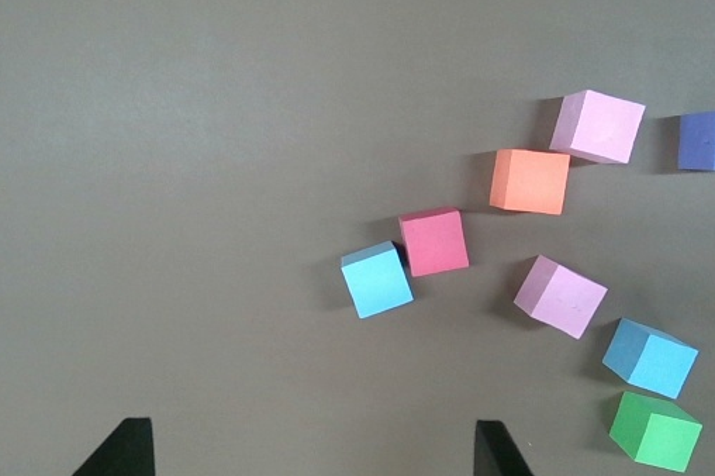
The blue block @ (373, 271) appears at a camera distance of 0.569 metres.
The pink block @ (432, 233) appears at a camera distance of 0.564 metres.
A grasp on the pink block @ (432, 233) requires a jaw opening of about 0.061 metres.
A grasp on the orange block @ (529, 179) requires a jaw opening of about 0.074 metres.
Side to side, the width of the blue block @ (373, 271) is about 0.059 metres.
